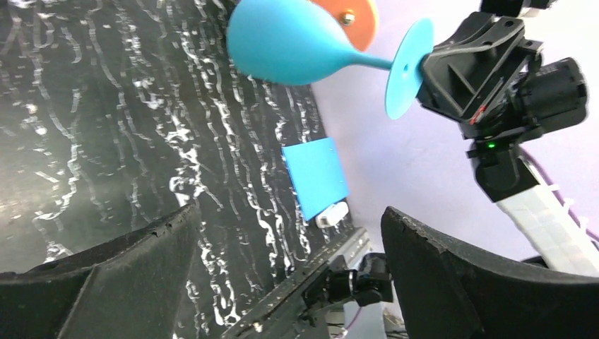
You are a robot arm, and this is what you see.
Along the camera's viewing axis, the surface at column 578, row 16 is 23.3 inches out.
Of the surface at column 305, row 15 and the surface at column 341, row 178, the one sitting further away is the surface at column 341, row 178.
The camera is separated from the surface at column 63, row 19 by 12.8 inches.
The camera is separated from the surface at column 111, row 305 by 3.1 inches.
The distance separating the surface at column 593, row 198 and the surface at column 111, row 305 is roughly 34.0 inches.
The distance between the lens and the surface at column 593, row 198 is 24.6 inches.
